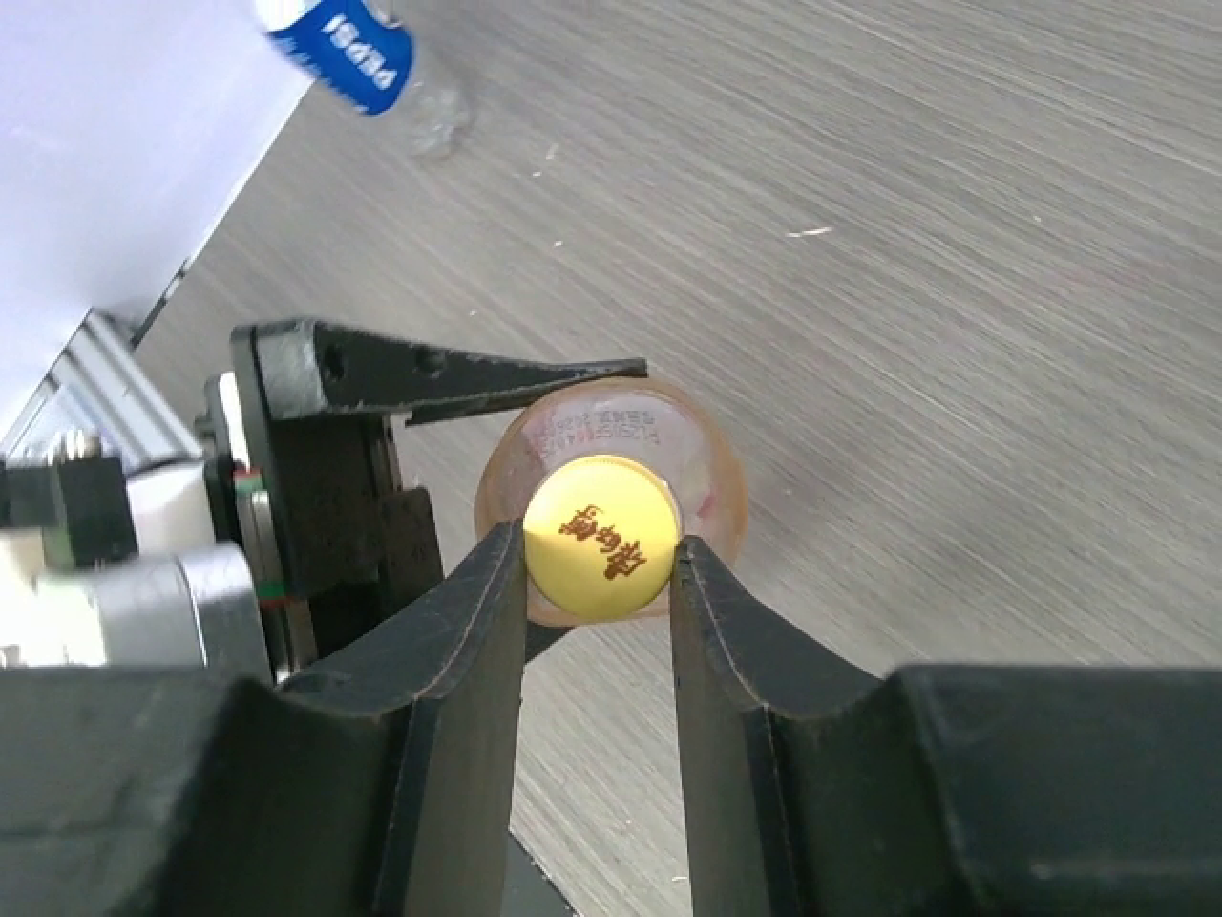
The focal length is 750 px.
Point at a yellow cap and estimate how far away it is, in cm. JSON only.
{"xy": [600, 524], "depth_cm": 13.6}
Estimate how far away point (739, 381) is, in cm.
41.9
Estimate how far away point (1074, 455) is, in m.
0.349
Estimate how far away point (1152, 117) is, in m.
0.360
